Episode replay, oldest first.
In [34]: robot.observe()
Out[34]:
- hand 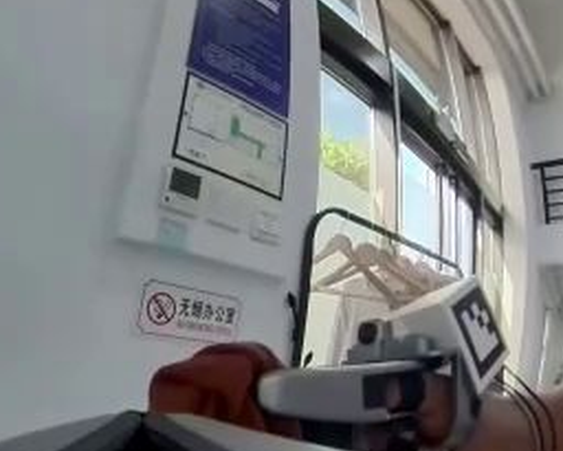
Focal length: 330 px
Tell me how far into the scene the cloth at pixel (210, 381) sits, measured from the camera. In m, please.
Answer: 0.166
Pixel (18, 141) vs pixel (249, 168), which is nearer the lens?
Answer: pixel (18, 141)
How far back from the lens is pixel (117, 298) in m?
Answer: 0.557
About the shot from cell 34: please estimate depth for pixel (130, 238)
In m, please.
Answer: 0.549
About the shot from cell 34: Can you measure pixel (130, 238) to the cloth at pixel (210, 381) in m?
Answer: 0.451
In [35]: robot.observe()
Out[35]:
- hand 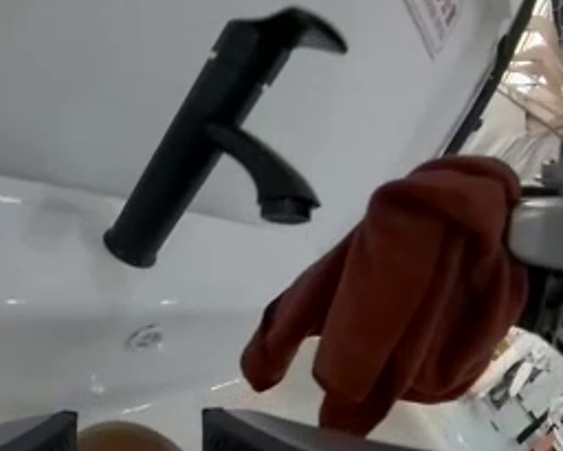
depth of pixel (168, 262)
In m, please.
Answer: 0.260
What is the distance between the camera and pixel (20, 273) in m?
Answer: 0.147
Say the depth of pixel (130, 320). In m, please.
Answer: 0.198
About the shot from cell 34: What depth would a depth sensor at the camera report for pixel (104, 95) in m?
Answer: 0.581
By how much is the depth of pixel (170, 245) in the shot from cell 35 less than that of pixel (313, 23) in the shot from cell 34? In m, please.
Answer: 0.798
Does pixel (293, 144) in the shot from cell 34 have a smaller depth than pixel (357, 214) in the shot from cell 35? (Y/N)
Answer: N.
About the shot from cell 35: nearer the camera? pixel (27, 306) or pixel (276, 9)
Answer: pixel (27, 306)
